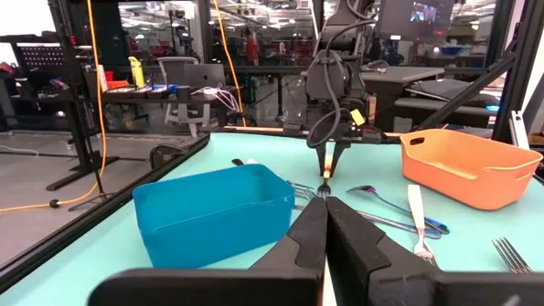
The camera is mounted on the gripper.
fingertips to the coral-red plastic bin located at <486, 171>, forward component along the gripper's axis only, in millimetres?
Roughly 307 millimetres.
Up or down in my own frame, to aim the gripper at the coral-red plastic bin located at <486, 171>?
Down.
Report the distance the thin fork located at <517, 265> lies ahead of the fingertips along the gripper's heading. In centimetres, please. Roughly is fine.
Roughly 18 centimetres.
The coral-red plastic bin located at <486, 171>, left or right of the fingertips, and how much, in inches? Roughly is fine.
11 inches right.
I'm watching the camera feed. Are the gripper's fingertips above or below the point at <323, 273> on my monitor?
Above.
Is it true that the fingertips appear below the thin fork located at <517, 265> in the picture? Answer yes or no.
No.
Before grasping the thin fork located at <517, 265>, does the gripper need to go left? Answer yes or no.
No.
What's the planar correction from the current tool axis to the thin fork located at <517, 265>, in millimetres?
245 millimetres right, 177 millimetres down.
